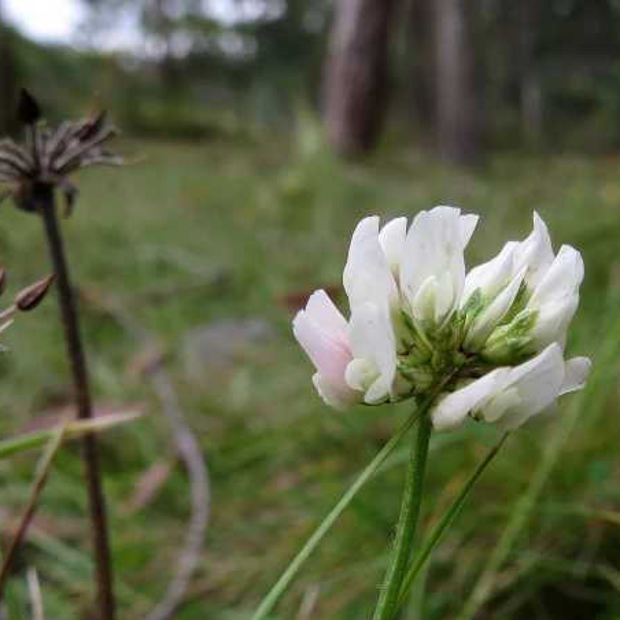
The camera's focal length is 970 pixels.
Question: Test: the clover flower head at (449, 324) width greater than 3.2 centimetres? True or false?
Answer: False.

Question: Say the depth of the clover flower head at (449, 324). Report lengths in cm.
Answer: Roughly 7.4 centimetres.

